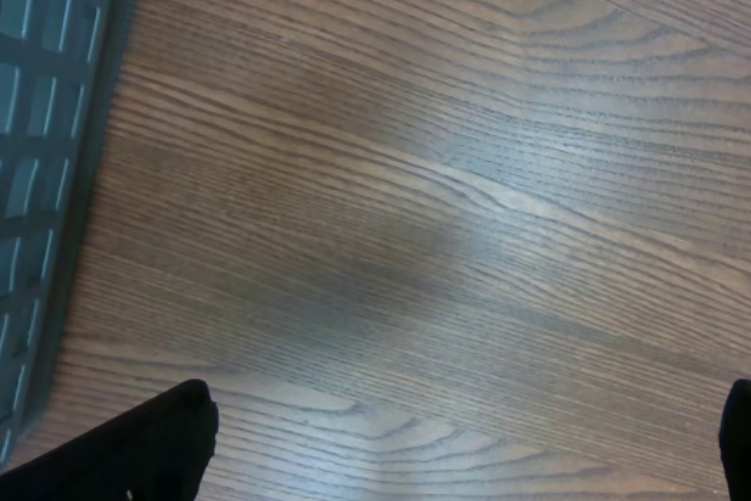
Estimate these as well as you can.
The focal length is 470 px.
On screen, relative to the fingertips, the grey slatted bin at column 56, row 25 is higher.
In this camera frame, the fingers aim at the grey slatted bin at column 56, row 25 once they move up.
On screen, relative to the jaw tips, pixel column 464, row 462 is lower.
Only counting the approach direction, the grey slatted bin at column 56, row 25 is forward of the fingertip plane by 138 millimeters.
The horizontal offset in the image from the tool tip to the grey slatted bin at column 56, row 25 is 159 millimeters to the left.
